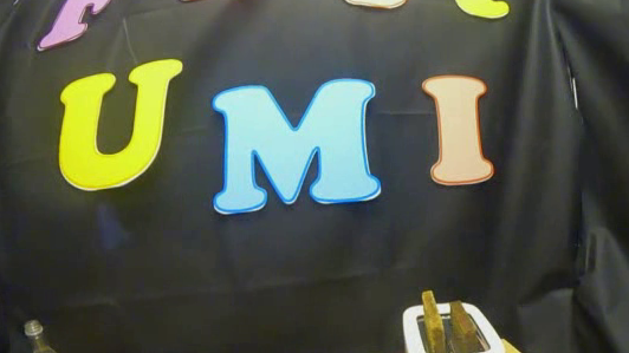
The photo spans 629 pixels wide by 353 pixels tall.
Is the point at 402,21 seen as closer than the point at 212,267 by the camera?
No

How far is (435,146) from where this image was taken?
2.996ft

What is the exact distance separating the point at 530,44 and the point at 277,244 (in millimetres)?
972

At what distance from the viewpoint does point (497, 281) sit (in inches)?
34.71

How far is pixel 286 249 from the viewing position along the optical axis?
2.784 feet

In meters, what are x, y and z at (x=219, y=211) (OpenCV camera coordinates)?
(-0.220, 0.080, 0.848)

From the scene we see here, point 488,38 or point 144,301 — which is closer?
point 144,301

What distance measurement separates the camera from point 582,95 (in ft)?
2.734

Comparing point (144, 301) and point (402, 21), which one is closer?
point (144, 301)

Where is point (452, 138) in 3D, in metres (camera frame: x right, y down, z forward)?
(0.337, -0.114, 0.908)

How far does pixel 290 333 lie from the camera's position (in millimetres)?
824

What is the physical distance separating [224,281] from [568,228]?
0.878m

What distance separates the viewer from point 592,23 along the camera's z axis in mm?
790

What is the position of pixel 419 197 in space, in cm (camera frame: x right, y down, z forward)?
(25.2, 5.7, 89.2)

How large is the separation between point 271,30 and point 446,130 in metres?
0.544

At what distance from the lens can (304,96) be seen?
900 mm

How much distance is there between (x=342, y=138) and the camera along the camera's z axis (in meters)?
0.886

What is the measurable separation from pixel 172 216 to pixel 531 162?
3.008 feet

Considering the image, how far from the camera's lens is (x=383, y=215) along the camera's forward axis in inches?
34.50

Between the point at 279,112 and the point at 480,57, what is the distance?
580 millimetres

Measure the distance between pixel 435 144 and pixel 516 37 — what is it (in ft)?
1.673
